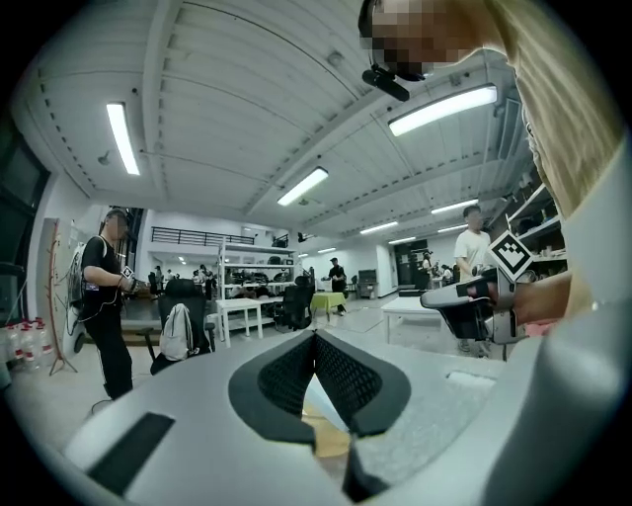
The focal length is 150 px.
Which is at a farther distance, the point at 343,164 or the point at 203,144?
the point at 343,164

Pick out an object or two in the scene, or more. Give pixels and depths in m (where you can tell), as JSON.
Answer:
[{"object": "black-and-white marker cube", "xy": [514, 255]}, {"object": "tan wooden tabletop", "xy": [325, 436]}, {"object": "pale grey backpack", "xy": [178, 332]}, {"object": "pale blue flat folder", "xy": [321, 407]}, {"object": "dark office chair", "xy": [184, 291], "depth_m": 1.226}]

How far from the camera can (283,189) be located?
292.4 cm

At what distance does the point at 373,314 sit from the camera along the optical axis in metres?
3.721

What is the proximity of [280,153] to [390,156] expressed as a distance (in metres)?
1.774

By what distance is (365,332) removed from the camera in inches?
102.92

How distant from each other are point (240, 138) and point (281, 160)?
72.0 centimetres

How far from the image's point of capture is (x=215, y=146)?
5.436 ft

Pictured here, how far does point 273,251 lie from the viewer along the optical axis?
12.449 ft

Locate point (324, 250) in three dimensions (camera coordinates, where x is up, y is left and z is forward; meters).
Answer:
(0.132, -0.376, 5.874)

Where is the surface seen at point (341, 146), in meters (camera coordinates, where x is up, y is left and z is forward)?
(1.589, -0.390, 1.924)

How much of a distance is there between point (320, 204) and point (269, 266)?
6.383 ft

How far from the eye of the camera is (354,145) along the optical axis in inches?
74.92

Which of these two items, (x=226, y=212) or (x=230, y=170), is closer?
(x=230, y=170)

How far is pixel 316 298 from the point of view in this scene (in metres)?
3.731

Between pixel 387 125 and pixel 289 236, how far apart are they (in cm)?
369.4

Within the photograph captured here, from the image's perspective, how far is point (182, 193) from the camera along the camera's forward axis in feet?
8.123

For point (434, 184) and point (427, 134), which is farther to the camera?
point (434, 184)
